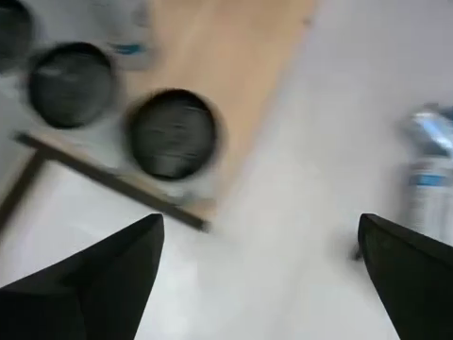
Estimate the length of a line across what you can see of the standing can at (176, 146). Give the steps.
Real span ≈ 5.1 cm
Opposite edges: (129, 158), (223, 135)
Span in pixels = √((223 - 129)² + (158 - 135)²) = 97 px
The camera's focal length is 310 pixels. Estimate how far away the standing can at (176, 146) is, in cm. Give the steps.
Distance from the camera = focal length × real span / span in pixels = 310 × 5.1 / 97 = 16.3 cm
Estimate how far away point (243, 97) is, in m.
0.336
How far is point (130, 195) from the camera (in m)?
0.446
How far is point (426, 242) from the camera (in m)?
0.081
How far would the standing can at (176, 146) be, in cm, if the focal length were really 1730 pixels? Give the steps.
Distance from the camera = focal length × real span / span in pixels = 1730 × 5.1 / 97 = 91.0 cm
